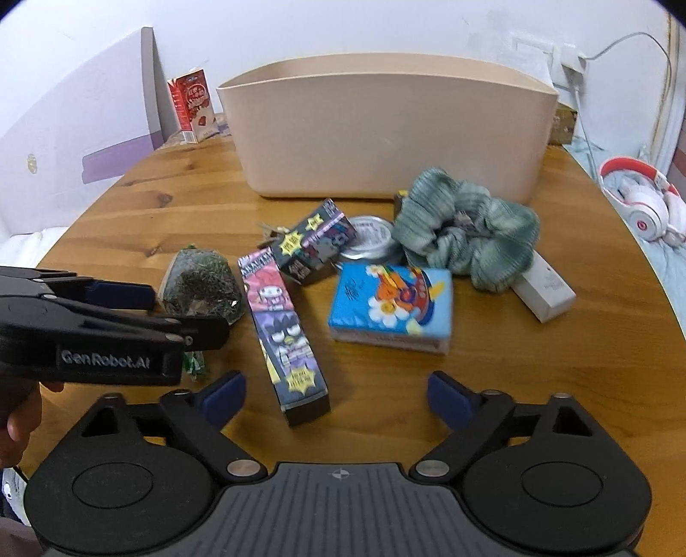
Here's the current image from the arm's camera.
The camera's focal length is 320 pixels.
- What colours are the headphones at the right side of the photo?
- The headphones are red and white.
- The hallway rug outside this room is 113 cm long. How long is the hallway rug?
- 113 cm
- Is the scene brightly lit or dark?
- Brightly lit
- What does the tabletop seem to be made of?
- The tabletop seems to be made of wood.
